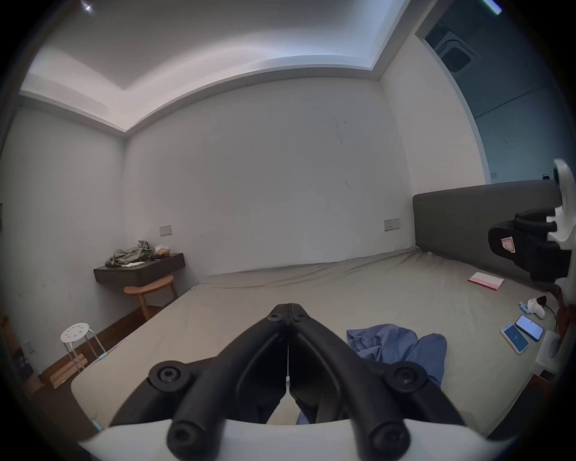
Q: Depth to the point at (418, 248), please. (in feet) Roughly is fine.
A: 4 feet from the camera.
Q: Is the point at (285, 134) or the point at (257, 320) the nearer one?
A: The point at (257, 320) is nearer.
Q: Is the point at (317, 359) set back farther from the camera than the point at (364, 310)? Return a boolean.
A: false
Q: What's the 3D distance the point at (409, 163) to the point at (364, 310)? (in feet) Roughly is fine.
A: My estimate is 5 feet.
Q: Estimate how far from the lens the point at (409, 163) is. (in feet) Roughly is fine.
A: Around 4 feet.
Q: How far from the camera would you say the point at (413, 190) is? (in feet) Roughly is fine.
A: About 4 feet.
